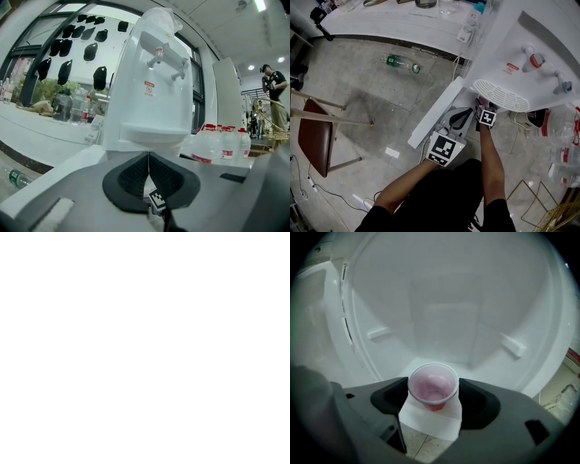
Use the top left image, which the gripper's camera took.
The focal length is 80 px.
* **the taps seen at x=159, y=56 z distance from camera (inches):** 7.3
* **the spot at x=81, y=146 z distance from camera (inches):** 14.0
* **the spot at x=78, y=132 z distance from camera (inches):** 14.6
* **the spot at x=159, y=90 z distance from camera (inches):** 9.6
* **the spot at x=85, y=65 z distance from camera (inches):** 25.4
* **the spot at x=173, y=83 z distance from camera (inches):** 10.9
